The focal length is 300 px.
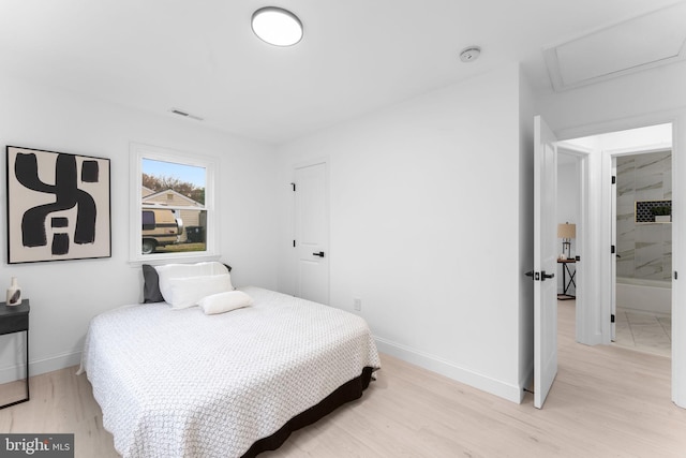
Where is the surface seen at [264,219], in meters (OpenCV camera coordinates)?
(-1.12, -0.14, 4.25)

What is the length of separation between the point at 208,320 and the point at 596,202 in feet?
13.6

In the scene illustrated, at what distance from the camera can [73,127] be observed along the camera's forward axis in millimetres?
2748

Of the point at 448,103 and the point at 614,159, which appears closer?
the point at 448,103

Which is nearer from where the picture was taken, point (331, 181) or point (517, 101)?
point (517, 101)

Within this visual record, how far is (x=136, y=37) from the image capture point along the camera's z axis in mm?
1932

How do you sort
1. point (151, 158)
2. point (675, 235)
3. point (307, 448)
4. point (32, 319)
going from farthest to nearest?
point (151, 158) → point (32, 319) → point (675, 235) → point (307, 448)

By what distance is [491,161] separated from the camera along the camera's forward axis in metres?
2.36

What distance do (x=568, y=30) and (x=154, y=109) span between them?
3.59 metres

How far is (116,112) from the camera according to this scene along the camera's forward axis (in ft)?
9.78

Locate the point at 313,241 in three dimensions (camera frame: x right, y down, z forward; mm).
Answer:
(-381, 166, 3854)

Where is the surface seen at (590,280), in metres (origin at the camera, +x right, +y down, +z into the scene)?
(2.74, 0.57, 3.31)

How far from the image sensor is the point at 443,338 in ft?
8.66

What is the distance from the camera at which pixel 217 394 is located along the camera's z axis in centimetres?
149

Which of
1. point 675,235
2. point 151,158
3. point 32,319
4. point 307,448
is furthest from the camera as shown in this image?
point 151,158

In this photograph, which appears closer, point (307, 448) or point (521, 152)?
point (307, 448)

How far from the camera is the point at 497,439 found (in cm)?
184

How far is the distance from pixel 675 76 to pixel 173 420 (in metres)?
3.81

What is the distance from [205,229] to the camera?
12.2 feet

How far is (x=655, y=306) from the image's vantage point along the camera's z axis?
4371 millimetres

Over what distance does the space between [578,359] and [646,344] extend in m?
1.08

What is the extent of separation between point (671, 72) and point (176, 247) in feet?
15.6

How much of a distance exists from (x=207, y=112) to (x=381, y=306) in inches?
108
